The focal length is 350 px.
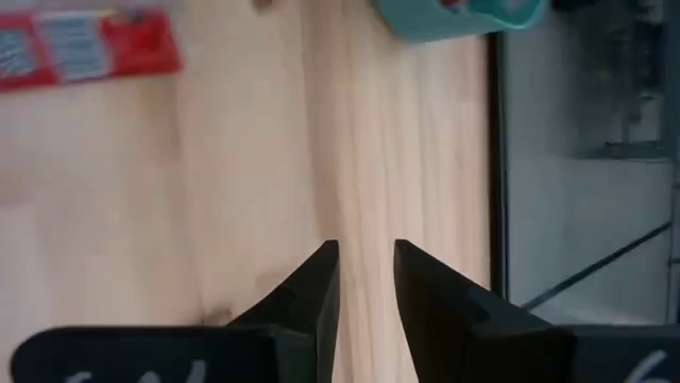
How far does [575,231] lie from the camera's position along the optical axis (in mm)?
2278

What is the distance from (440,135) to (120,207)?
34.3cm

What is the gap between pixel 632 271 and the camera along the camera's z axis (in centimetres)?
298.0

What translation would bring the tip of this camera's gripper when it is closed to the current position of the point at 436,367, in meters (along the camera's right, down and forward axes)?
(0.011, 0.020, -0.034)

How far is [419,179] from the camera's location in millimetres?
409

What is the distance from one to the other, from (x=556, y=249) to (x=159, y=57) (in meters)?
2.480

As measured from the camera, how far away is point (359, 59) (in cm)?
34.8

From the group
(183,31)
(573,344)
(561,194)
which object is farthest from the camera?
(561,194)

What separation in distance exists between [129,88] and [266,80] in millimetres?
105

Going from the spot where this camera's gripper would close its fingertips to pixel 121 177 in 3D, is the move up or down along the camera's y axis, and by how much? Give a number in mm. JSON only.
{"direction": "up", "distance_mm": 30}

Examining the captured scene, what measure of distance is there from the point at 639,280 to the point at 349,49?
156.63 inches

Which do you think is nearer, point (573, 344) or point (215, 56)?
point (573, 344)

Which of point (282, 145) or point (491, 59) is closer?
point (282, 145)

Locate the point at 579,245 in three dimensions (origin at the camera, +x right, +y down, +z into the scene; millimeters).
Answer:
(1666, 353, 2331)

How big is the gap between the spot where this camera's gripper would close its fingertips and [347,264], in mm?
256

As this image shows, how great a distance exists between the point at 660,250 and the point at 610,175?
1.596 m

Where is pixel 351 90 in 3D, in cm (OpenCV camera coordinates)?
(1.4, -10.3, 34.5)

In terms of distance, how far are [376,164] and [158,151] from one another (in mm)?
211

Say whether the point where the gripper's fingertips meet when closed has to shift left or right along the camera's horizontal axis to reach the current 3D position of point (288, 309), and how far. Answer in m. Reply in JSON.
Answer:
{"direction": "left", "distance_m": 0.020}

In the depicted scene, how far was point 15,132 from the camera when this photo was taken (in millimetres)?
210

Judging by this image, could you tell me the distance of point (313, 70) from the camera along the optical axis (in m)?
0.320

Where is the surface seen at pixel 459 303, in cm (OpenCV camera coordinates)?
(2.3, 2.1, 6.5)

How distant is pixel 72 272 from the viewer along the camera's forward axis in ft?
0.752

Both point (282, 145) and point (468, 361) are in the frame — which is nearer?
point (468, 361)

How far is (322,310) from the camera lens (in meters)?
0.063

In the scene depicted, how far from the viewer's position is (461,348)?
0.063 metres

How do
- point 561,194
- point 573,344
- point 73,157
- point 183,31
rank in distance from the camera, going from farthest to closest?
point 561,194
point 183,31
point 73,157
point 573,344
